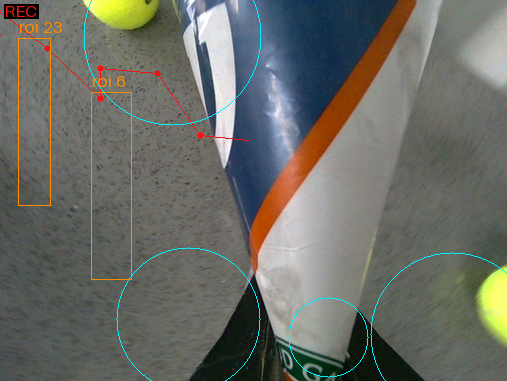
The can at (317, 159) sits 58mm from the camera.
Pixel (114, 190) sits 266mm from the camera.
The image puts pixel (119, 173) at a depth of 270mm.
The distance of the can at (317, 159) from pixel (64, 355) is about 261mm.
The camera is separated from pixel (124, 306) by 243mm.
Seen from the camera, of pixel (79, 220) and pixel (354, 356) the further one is pixel (79, 220).
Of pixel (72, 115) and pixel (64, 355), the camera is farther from pixel (72, 115).
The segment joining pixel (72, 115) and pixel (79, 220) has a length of 98mm.
